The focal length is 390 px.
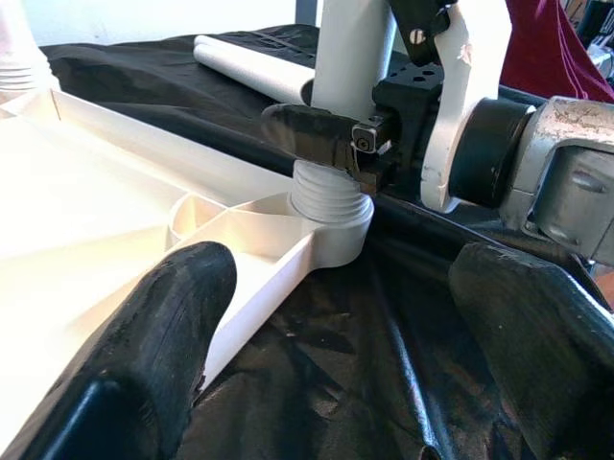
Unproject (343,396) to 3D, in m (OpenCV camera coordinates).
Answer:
(0.014, 0.072, 0.168)

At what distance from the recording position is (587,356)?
0.193ft

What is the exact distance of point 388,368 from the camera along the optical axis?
0.584 feet

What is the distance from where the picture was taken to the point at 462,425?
16.1cm

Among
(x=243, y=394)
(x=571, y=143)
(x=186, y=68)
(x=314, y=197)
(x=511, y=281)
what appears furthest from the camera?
(x=186, y=68)

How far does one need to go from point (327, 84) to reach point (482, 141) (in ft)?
0.296

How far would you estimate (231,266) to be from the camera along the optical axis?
9.7cm

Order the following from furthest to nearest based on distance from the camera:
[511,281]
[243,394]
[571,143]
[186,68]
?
[186,68] → [243,394] → [571,143] → [511,281]

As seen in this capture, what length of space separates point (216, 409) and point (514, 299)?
0.134 metres

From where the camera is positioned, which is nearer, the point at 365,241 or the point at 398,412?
the point at 398,412

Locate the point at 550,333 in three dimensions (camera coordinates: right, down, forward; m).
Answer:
(0.040, 0.017, 0.065)

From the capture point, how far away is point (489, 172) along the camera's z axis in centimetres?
14.5

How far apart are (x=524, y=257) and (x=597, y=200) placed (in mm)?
78

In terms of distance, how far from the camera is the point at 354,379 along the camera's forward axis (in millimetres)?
174

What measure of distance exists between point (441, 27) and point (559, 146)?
58 mm

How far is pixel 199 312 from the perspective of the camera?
75 mm

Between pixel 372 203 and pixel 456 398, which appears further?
pixel 372 203

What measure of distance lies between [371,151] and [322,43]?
0.231ft

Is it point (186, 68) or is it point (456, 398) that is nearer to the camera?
point (456, 398)

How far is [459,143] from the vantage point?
0.491 ft

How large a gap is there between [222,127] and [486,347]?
0.297 meters

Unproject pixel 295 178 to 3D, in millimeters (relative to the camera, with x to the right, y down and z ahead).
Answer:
(-10, -31, 231)

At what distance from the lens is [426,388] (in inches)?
6.78
